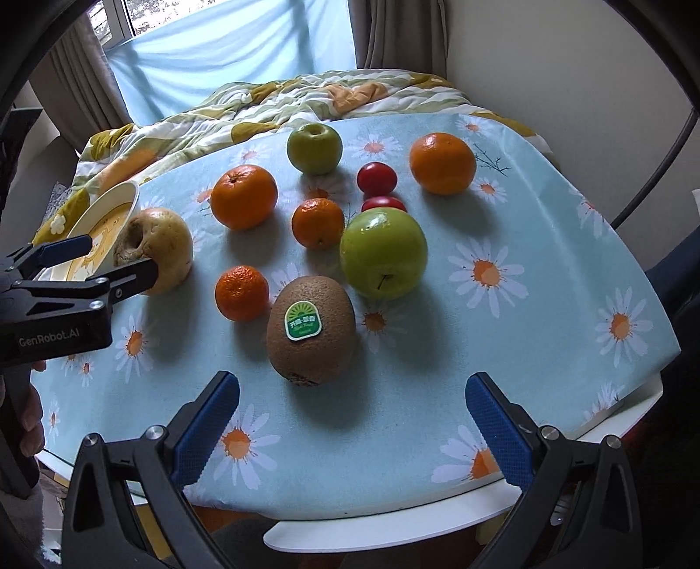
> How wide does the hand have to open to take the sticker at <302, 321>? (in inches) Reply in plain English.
The real width of the sticker at <302, 321> is roughly 0.7in.
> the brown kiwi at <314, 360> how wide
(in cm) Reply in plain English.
Measured across, the brown kiwi at <314, 360> comes to 4.7cm.
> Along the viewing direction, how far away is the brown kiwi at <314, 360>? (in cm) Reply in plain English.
In camera coordinates, the brown kiwi at <314, 360> has a depth of 12.8cm.
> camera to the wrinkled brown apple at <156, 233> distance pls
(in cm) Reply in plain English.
The z-distance from the camera to the wrinkled brown apple at <156, 233> is 15.1cm.
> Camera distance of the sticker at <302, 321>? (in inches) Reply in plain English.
The camera is separated from the sticker at <302, 321> by 5.2in.
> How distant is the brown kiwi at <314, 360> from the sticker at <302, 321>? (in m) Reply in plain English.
As the crow flies, the sticker at <302, 321> to the brown kiwi at <314, 360> is 0.021m.
